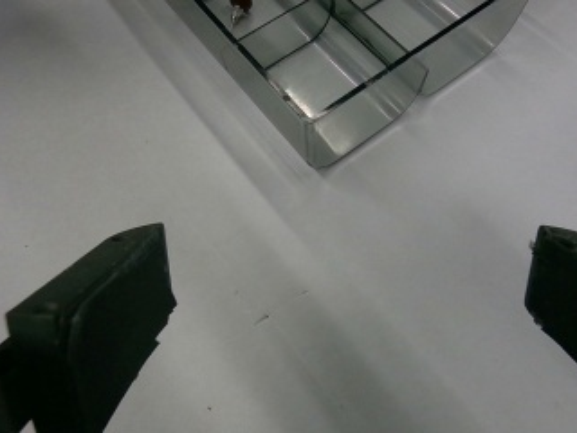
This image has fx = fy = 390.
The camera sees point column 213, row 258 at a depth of 16.3 cm.
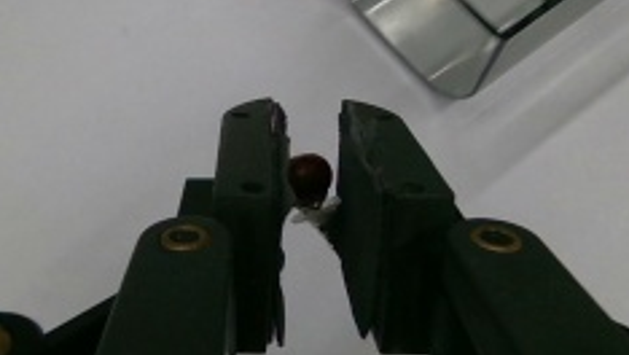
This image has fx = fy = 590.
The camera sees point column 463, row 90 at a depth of 17.5 cm.
